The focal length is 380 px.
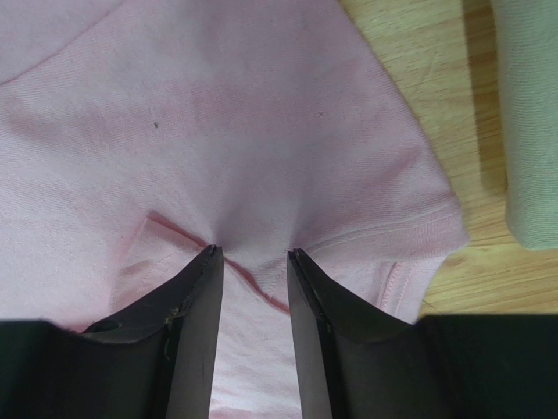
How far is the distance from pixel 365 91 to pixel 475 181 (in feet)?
0.17

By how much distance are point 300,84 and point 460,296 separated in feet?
0.40

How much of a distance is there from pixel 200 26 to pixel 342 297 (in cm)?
8.2

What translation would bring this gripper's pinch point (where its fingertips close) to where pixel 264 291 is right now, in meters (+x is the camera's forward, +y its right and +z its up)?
(0.019, 0.004, -0.020)

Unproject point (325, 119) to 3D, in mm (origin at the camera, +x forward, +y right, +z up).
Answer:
(118, 14, 28)

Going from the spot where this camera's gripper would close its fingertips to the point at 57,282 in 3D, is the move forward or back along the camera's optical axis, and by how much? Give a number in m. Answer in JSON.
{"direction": "forward", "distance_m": 0.020}

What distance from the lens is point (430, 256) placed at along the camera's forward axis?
14.8cm

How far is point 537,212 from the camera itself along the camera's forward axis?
0.11m

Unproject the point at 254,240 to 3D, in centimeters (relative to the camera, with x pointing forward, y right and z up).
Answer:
(15.0, -1.0, -1.2)

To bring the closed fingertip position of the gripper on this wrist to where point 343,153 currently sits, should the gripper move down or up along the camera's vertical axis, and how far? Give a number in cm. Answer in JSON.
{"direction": "up", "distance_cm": 3.5}

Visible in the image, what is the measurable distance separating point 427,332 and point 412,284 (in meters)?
0.14

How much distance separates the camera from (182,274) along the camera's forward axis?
4.19 inches

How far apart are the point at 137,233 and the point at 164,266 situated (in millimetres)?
19

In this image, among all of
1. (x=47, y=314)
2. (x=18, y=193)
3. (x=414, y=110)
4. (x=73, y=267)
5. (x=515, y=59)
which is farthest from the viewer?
(x=47, y=314)

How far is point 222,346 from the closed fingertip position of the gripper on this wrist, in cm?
7.6

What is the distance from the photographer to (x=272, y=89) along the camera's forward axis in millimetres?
113

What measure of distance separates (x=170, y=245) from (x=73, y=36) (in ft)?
0.26

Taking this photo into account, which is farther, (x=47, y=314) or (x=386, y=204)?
(x=47, y=314)

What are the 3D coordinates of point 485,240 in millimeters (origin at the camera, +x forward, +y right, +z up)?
(150, 79, -12)

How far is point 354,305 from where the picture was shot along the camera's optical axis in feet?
0.28

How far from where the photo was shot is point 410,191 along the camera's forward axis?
132 mm

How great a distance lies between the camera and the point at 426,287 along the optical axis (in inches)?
6.48

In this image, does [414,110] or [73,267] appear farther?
[73,267]

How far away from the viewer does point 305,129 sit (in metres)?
0.12

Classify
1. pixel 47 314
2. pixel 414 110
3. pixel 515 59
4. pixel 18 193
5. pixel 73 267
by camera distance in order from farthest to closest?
pixel 47 314 > pixel 73 267 > pixel 18 193 > pixel 414 110 > pixel 515 59

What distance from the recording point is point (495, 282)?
164 millimetres

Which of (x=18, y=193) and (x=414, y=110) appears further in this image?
(x=18, y=193)
